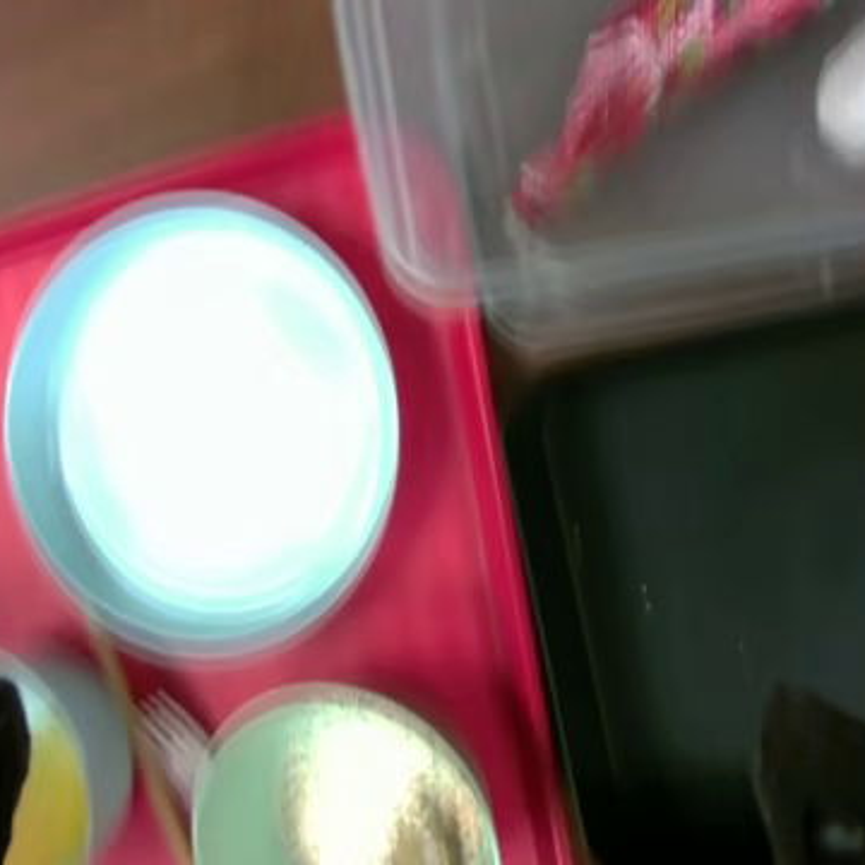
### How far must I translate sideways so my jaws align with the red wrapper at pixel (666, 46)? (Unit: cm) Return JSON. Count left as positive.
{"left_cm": -9.4}

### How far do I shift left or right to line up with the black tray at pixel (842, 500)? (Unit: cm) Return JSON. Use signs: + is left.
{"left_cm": -15.5}

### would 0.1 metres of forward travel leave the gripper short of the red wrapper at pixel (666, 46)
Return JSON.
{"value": true}

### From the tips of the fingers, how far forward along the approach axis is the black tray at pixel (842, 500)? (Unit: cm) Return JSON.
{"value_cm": 16.2}

